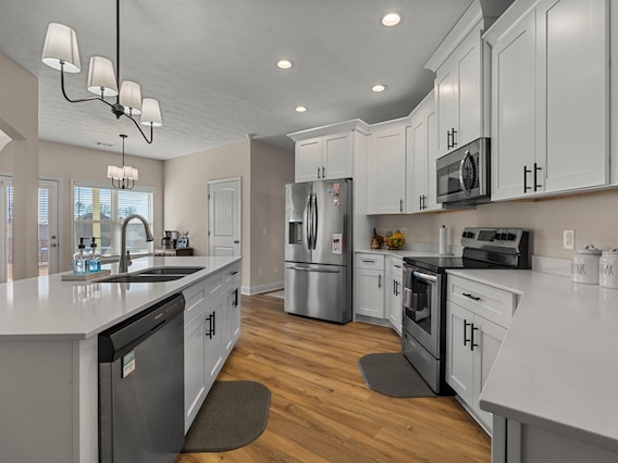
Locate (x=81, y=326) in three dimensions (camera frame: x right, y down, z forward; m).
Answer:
(-0.72, 0.30, 1.05)

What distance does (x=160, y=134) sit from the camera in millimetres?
5343

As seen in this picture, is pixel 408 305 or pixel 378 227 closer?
pixel 408 305

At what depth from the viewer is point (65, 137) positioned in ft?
18.3

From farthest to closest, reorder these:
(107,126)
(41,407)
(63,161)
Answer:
1. (63,161)
2. (107,126)
3. (41,407)

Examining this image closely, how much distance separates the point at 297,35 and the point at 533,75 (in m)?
1.71

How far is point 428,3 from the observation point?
2.23 meters

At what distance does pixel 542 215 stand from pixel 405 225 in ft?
6.70

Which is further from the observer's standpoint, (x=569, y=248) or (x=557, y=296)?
(x=569, y=248)

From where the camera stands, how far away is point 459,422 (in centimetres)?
197

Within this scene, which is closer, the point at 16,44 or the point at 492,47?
the point at 492,47

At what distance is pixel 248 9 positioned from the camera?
2.31 m

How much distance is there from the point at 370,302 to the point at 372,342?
65cm

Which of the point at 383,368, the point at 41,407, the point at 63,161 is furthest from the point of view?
the point at 63,161

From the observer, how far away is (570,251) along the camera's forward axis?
1.99 meters

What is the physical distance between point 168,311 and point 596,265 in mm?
2130

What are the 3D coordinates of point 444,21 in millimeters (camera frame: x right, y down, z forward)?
(1011, -1568, 2419)

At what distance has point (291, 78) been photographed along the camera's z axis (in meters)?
3.38

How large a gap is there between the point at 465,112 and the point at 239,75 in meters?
2.18

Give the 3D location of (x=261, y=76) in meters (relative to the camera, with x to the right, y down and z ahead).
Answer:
(-0.48, -1.58, 3.34)

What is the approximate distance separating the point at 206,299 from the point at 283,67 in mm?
2292

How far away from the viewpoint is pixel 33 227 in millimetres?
3346

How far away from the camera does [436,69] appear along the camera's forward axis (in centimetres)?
296
